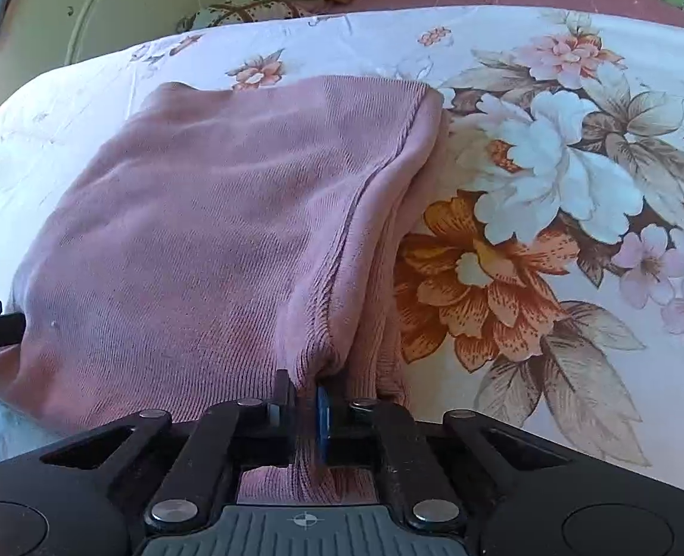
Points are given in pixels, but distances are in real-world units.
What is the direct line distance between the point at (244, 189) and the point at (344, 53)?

26.0 cm

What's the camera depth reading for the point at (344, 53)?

37.1 cm

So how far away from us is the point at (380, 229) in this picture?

14.6 cm

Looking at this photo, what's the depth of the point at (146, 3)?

109.4 cm

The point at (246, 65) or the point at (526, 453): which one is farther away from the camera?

the point at (246, 65)

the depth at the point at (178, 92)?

25.3 cm

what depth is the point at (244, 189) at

17.7 cm

